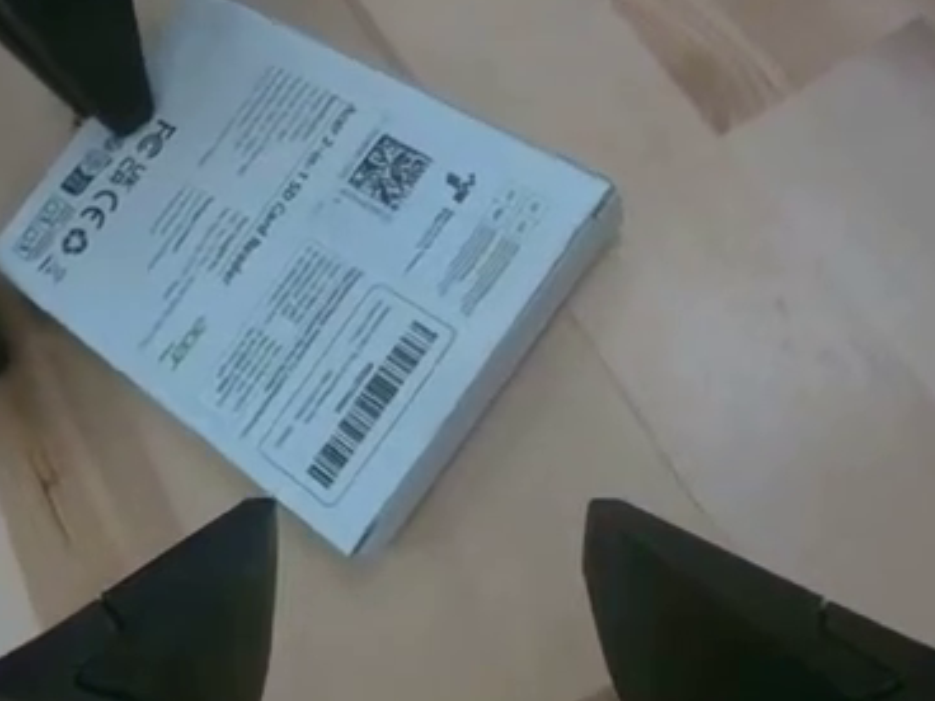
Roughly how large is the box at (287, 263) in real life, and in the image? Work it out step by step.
True span ≈ 8.4 cm
Opposite edges: (173, 416), (416, 93)
Apparent span = √((416 − 173)² + (416 − 93)²) = 404 px
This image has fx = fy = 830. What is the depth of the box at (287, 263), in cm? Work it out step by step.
Depth = focal length × true span / apparent span = 830 × 8.4 / 404 = 17.3 cm
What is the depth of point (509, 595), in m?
0.157
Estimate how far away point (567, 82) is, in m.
0.178
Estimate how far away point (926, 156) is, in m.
0.154
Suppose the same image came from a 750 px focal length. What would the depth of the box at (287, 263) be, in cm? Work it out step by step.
Depth = focal length × true span / apparent span = 750 × 8.4 / 404 = 15.6 cm
